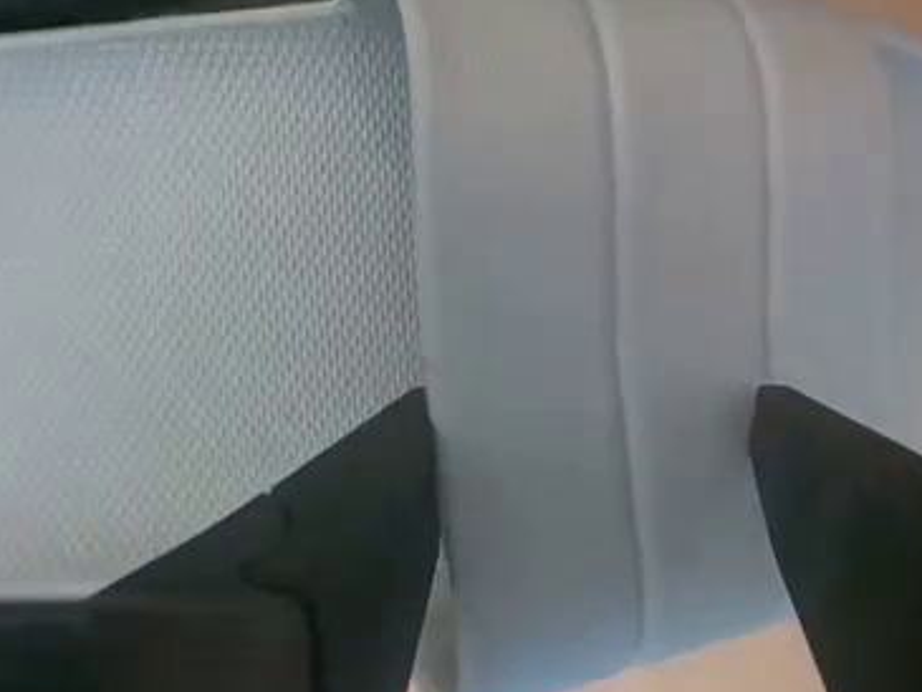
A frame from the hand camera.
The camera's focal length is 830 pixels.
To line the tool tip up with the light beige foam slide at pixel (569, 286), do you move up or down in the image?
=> Shift up, then it points at the light beige foam slide at pixel (569, 286).
